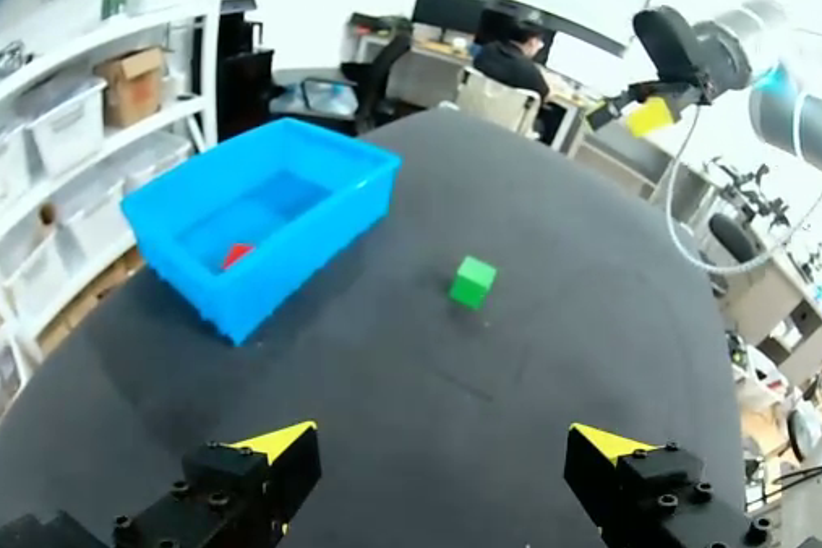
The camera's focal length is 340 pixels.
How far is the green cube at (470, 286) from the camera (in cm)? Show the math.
True size ≈ 4.0 cm
Opposite edges: (462, 303), (482, 263)
Size in the image = √((482 − 462)² + (303 − 263)²) = 45 px
Depth = focal length × true size / size in the image = 340 × 4.0 / 45 = 30.2 cm
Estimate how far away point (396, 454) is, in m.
0.202
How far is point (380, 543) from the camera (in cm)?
15.9
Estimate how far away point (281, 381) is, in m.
0.211
